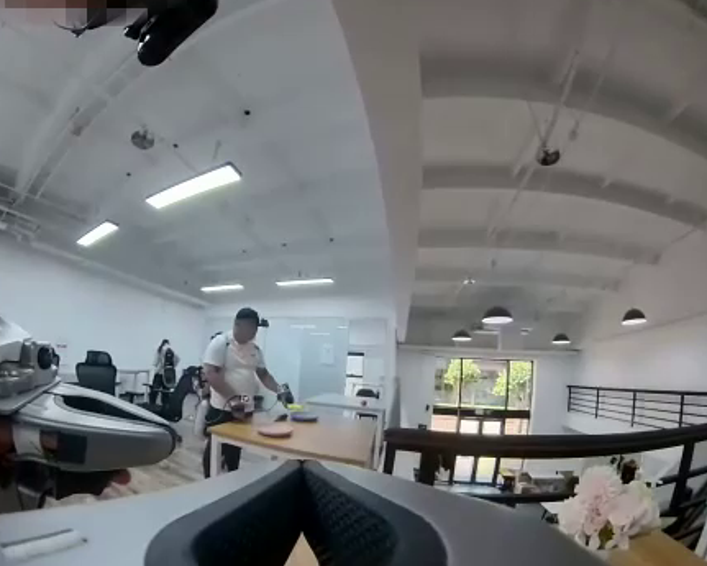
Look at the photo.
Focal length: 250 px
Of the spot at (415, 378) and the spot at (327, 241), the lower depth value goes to the spot at (327, 241).
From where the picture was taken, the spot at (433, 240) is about 4.77 m away.
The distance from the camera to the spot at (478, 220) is 4.28 m.
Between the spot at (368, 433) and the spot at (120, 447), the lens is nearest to the spot at (120, 447).
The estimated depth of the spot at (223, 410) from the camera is 1.68 m.
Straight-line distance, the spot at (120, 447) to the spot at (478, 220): 4.93 m.
